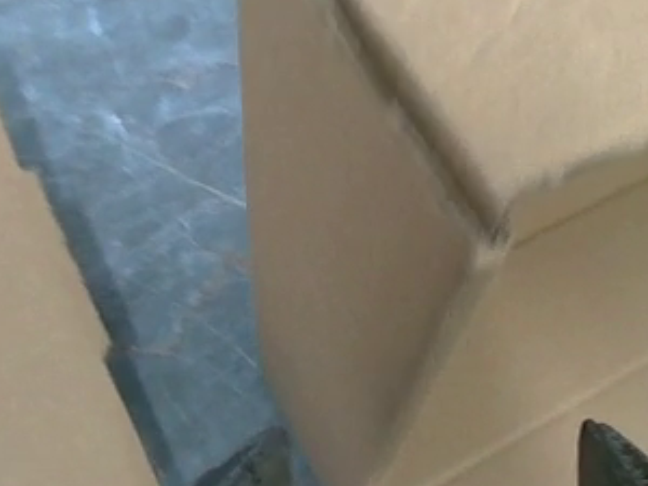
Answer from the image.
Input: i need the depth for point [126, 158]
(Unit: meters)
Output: The depth is 0.296 meters.
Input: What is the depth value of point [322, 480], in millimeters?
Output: 247 millimeters from the camera.
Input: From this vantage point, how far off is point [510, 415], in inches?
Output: 10.5 inches or so.
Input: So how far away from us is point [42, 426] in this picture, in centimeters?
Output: Looks like 25.5 centimeters.
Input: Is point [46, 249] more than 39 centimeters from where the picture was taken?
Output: No
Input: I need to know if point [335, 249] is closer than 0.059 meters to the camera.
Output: No
